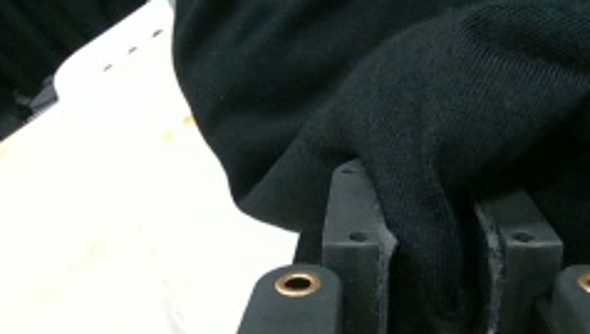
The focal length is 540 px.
Q1. The black garment at (432, 263) is how far from the camera?
A1. Approximately 3.3 inches.

Q2. How far does the black garment at (432, 263) sit from pixel (30, 60)?
A2. Approximately 86.9 inches.

Q3. Kindly provide the distance between pixel (115, 174) and pixel (412, 216).
A3. Approximately 12.0 inches.

Q4. is pixel (40, 80) further away than 120 inches from cam
A4. No.

